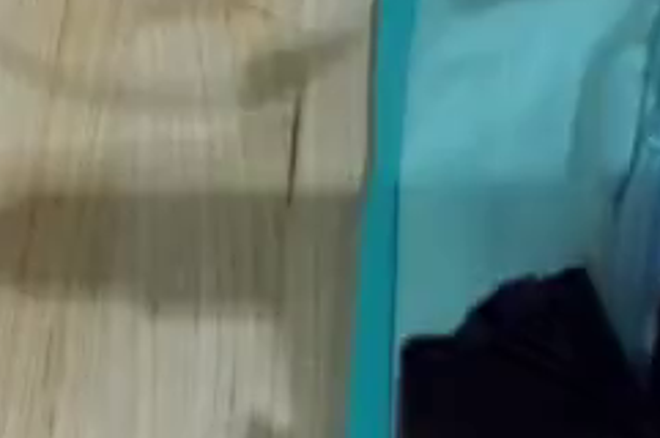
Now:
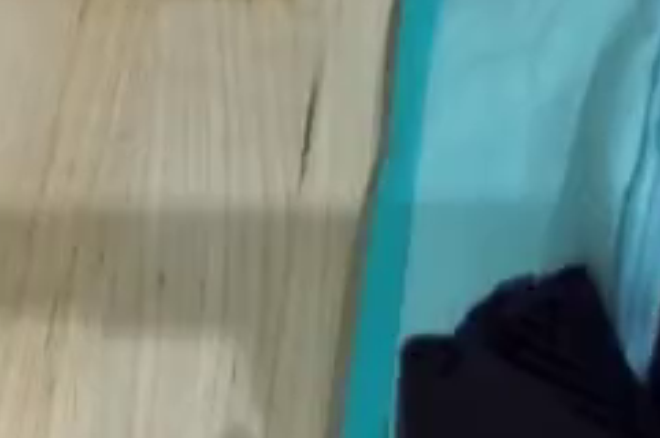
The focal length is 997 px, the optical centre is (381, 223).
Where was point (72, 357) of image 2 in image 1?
[71, 390]
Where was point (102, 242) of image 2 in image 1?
[94, 273]
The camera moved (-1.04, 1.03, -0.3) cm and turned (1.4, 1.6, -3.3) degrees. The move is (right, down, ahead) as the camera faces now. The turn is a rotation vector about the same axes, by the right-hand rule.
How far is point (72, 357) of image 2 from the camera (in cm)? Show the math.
Same point in image 1: (71, 390)
Lens distortion: small
Without the rotation = (71, 390) rotated by (-1.4, -1.6, 3.3) degrees = (29, 398)
Parallax in x = 29 - 72 = -43 px
Pixels from centre = 29 - 381 = -352 px
Depth = (focal length × move right - pixels from centre × move ahead) / parallax = (997 × (-1.04) - (-352) × (-0.3)) / (-43) = (-1036.88 - 105.6) / (-43) = -1142.48 / (-43) = 26.6 cm
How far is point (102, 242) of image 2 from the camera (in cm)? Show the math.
Same point in image 1: (94, 273)
Lens distortion: small
Without the rotation = (94, 273) rotated by (-1.4, -1.6, 3.3) degrees = (60, 280)
Parallax in x = 60 - 102 = -42 px
Pixels from centre = 60 - 381 = -321 px
Depth = (focal length × move right - pixels from centre × move ahead) / parallax = (997 × (-1.04) - (-321) × (-0.3)) / (-42) = (-1036.88 - 96.3) / (-42) = -1133.18 / (-42) = 27.0 cm
